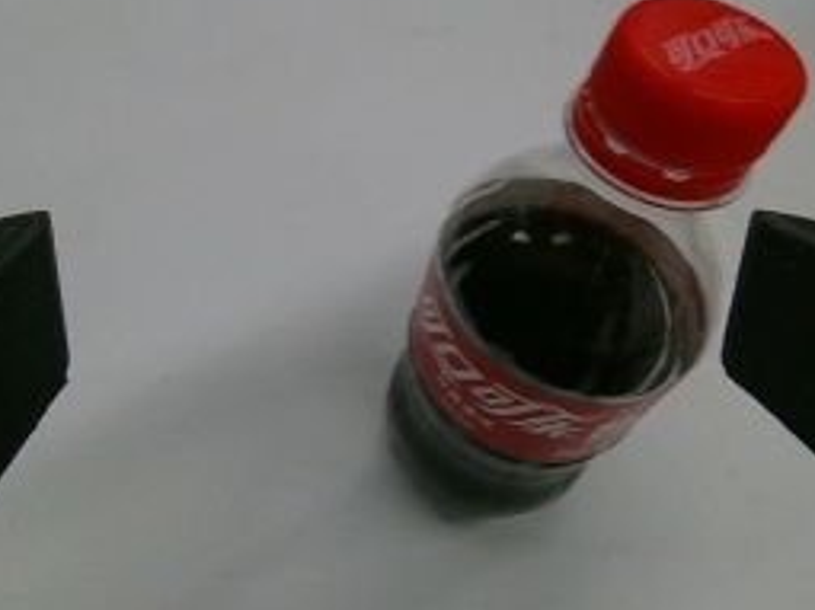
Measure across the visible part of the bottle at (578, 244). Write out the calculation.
Real size ≈ 6.2 cm
Opposite edges: (494, 169), (699, 352)
Size in pixels = √((699 - 494)² + (352 - 169)²) = 275 px
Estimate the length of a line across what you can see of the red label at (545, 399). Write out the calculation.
Real size ≈ 5.4 cm
Opposite edges: (412, 333), (621, 437)
Size in pixels = √((621 - 412)² + (437 - 333)²) = 233 px
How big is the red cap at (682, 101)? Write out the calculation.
Real size ≈ 4.1 cm
Opposite edges: (626, 186), (743, 11)
Size in pixels = √((743 - 626)² + (186 - 11)²) = 211 px
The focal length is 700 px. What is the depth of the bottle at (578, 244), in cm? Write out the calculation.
Depth = focal length · real size / size in pixels = 700 · 6.2 / 275 = 15.8 cm
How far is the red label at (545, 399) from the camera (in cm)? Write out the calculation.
Depth = focal length · real size / size in pixels = 700 · 5.4 / 233 = 16.2 cm
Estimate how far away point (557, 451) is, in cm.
16.1
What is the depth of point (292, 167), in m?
0.303
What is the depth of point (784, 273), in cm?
8.7
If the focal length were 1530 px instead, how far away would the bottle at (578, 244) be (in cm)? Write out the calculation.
Depth = focal length · real size / size in pixels = 1530 · 6.2 / 275 = 34.5 cm
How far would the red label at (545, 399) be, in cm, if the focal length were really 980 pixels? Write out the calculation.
Depth = focal length · real size / size in pixels = 980 · 5.4 / 233 = 22.7 cm
